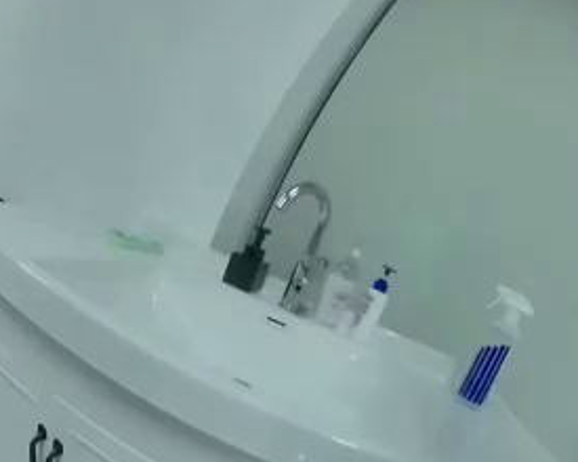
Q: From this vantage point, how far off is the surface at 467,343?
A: 786 mm.
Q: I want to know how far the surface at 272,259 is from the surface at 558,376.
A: 990 mm.
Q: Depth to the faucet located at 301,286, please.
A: 666 mm.
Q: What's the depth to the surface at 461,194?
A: 849 mm.
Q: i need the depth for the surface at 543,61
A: 830 mm.
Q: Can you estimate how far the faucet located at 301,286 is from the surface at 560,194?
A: 822 mm.
